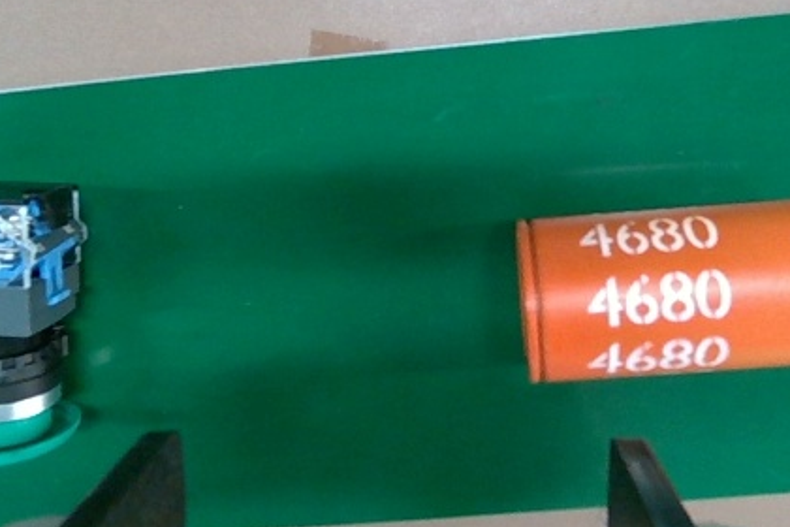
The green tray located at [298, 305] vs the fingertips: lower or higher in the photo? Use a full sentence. In the photo, the green tray located at [298, 305] appears higher than the fingertips.
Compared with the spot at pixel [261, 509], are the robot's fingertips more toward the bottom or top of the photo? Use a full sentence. The robot's fingertips are closer to the top edge than the spot at pixel [261, 509].
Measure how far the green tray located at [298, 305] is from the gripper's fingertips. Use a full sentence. The straight-line distance between the gripper tips and the green tray located at [298, 305] is 0.073 meters.
